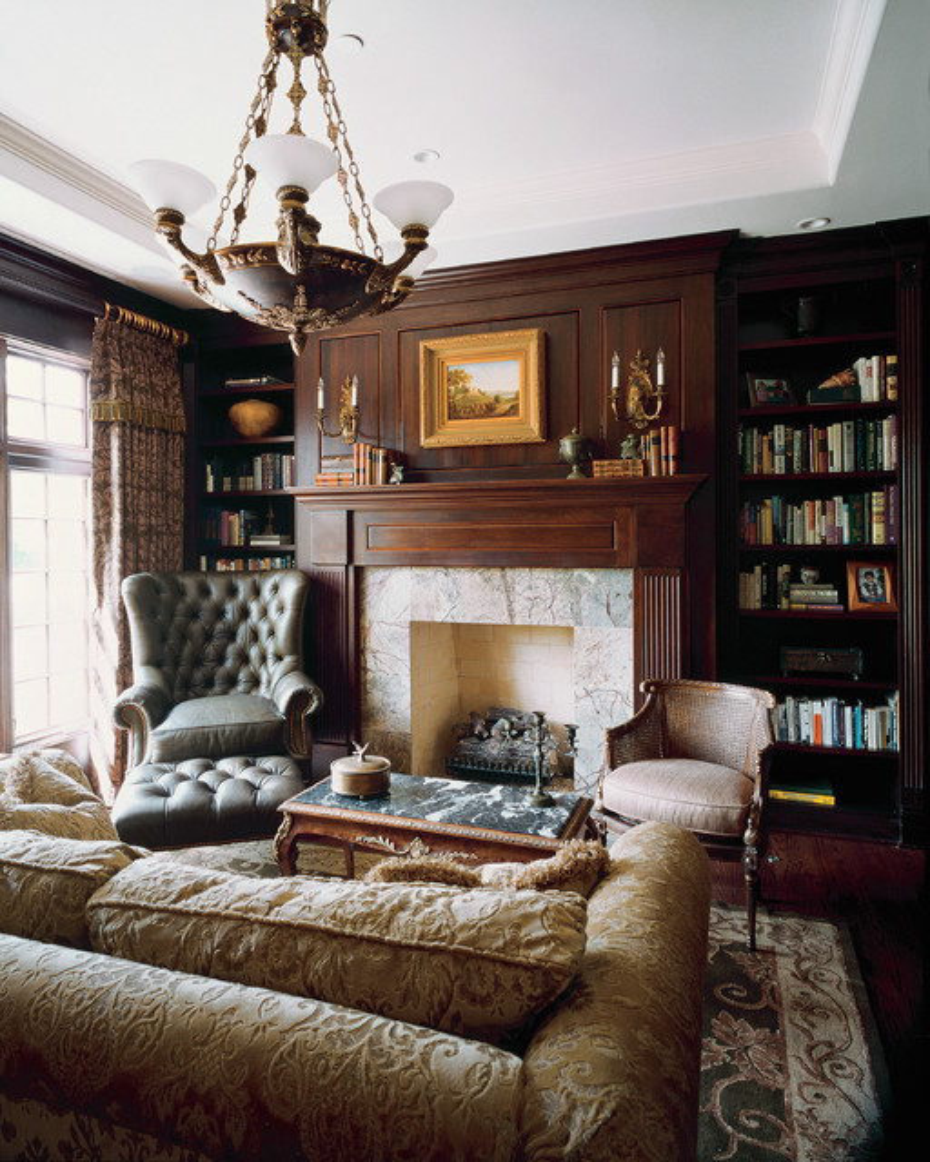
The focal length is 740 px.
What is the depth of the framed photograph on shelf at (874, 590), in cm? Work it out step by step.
Endpoints: (871, 562), (871, 612)
Real size ≈ 22.9 cm
Apparent size = 612 − 562 = 50 px
Depth = focal length × real size ÷ apparent size = 740 × 22.9 ÷ 50 = 338.9 cm
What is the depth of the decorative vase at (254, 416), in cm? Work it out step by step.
Endpoints: (228, 415), (280, 415)
Real size ≈ 31.6 cm
Apparent size = 280 − 228 = 52 px
Depth = focal length × real size ÷ apparent size = 740 × 31.6 ÷ 52 = 449.7 cm
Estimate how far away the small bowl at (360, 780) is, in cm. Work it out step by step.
Endpoints: (330, 777), (390, 777)
Real size ≈ 21.3 cm
Apparent size = 390 − 330 = 60 px
Depth = focal length × real size ÷ apparent size = 740 × 21.3 ÷ 60 = 262.7 cm
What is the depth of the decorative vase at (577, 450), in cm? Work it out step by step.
Endpoints: (571, 430), (583, 477)
Real size ≈ 23.5 cm
Apparent size = √((583 − 571)² + (477 − 430)²) = 49 px
Depth = focal length × real size ÷ apparent size = 740 × 23.5 ÷ 49 = 354.9 cm
